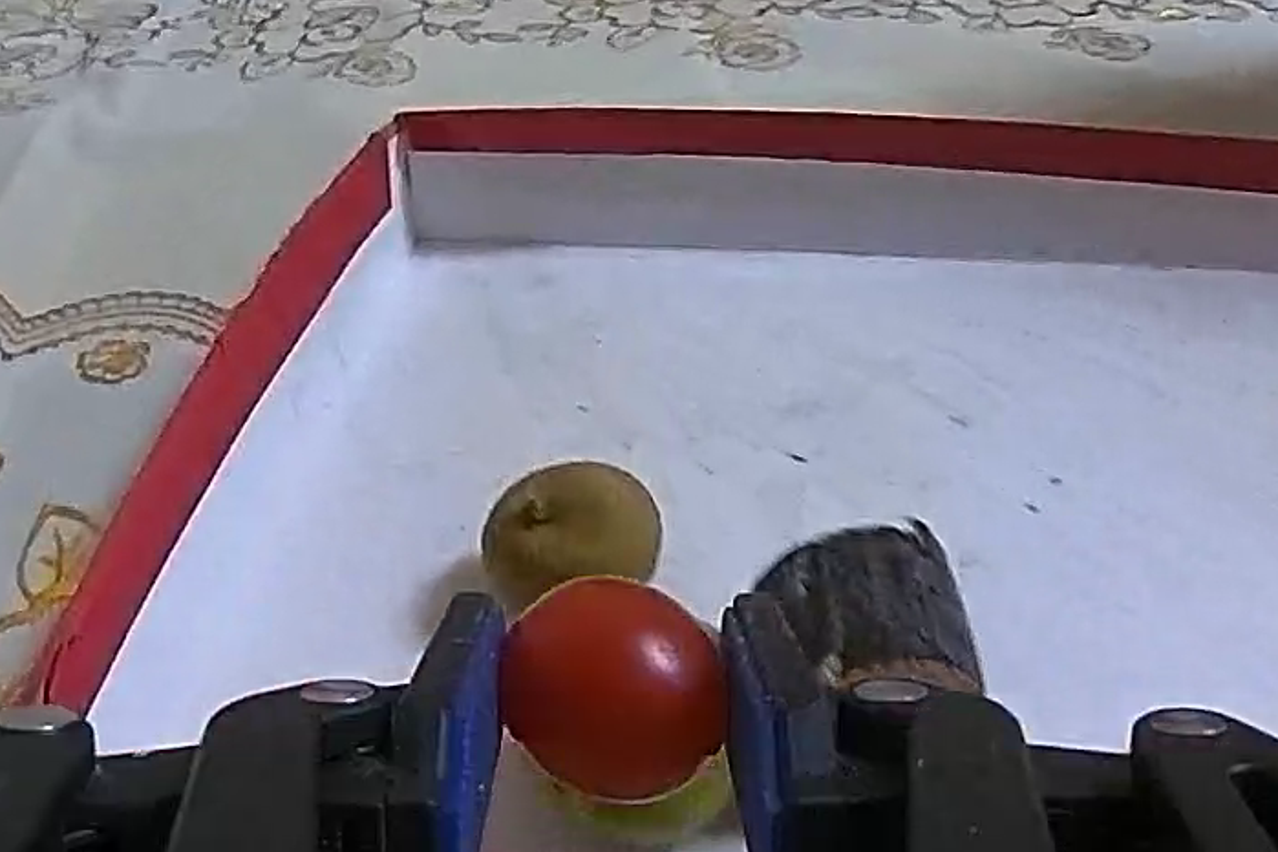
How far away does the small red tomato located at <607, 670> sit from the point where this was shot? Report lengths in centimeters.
14 centimeters

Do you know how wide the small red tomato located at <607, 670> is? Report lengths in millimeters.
25 millimeters

